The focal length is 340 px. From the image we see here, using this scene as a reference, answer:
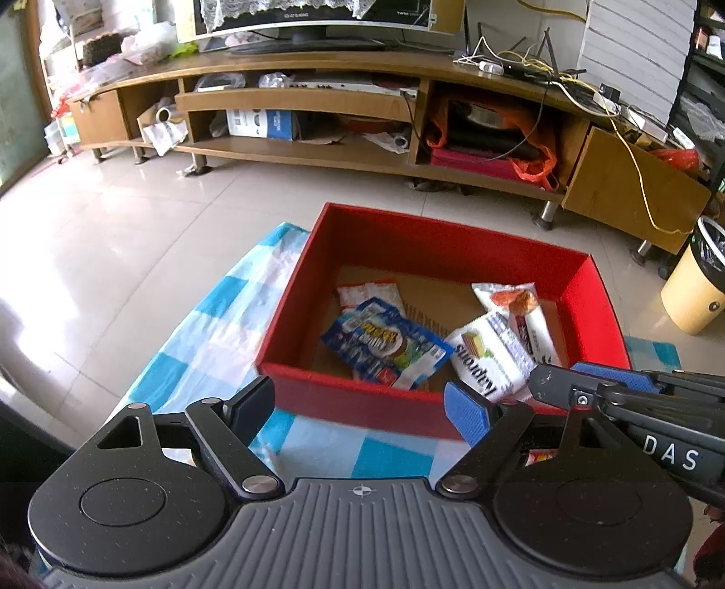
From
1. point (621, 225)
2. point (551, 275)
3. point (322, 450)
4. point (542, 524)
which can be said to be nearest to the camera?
point (542, 524)

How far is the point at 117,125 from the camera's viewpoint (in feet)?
3.077

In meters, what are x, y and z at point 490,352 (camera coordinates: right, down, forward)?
(0.104, 0.037, 0.259)

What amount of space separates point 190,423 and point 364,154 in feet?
2.876

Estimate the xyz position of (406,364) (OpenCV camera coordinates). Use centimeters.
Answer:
(3.5, 4.5, 25.8)

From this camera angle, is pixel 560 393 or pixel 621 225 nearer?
pixel 560 393

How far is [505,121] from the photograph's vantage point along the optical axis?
2.342 feet

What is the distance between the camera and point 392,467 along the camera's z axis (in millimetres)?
228

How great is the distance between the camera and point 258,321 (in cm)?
30.8

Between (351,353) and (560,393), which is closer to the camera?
(560,393)

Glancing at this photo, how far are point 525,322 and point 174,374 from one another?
1.061 ft

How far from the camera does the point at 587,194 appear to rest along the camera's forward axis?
0.674 meters

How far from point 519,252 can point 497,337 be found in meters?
0.107

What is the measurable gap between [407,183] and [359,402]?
869mm

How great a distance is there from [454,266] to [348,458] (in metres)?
0.214

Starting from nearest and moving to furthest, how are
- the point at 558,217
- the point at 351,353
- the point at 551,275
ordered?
the point at 351,353 → the point at 551,275 → the point at 558,217

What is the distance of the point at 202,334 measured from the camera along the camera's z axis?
0.294m

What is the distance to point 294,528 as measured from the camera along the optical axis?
47mm

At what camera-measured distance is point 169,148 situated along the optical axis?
908mm

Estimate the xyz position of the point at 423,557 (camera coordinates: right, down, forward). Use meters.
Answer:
(0.010, 0.039, 0.041)

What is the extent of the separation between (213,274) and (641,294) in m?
1.154

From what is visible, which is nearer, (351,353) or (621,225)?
(351,353)

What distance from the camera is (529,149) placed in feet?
2.354
